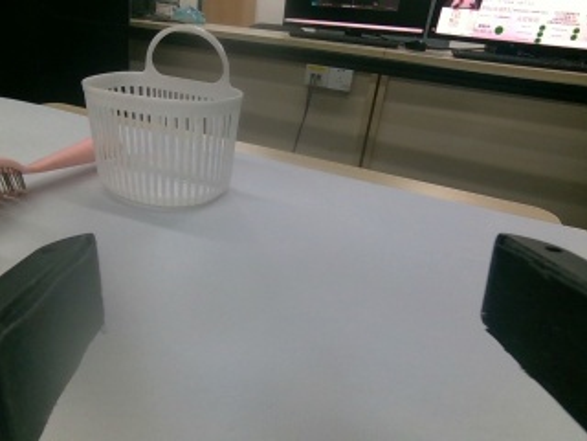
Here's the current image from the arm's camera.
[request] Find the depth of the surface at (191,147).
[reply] 0.31 meters.
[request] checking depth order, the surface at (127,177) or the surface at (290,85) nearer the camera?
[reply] The surface at (127,177).
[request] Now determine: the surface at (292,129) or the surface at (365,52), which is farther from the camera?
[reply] The surface at (292,129).
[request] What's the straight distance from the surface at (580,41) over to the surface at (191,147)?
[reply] 1.66 meters.
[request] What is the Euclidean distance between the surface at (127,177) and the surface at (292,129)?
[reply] 1.32 meters.
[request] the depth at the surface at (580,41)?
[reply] 1.46 meters.
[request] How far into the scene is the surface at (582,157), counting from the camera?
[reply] 1.37 meters.
